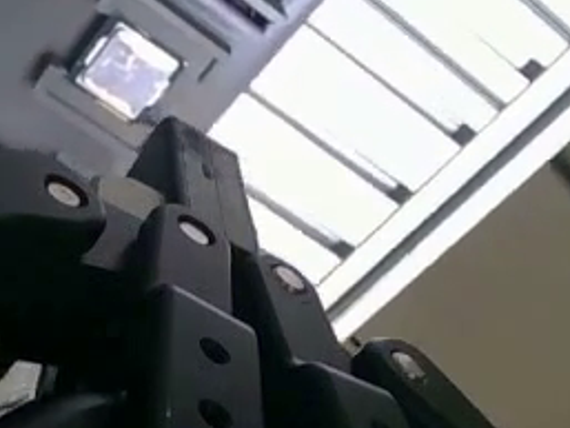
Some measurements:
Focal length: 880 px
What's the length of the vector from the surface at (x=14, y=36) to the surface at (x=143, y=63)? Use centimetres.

5.5 cm

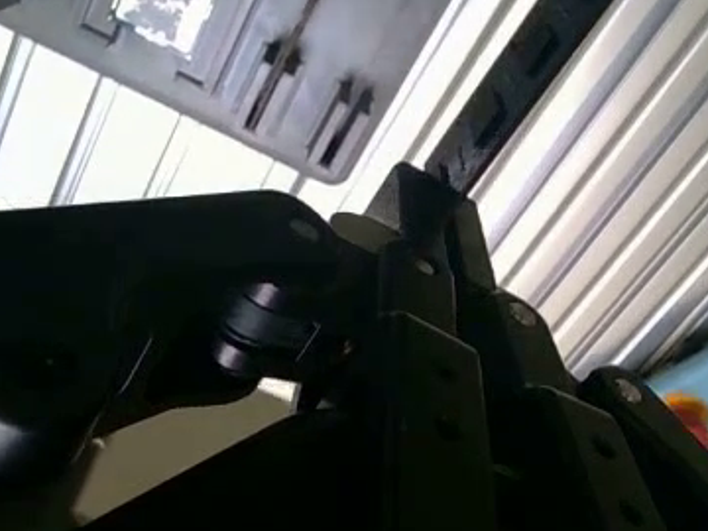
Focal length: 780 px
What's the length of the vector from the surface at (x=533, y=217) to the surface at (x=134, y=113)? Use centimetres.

19.6 cm

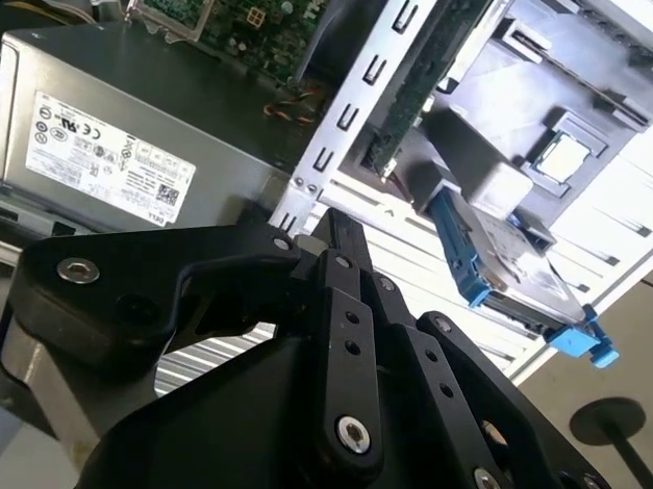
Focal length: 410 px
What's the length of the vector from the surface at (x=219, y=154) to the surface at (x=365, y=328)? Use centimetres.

14.4 cm

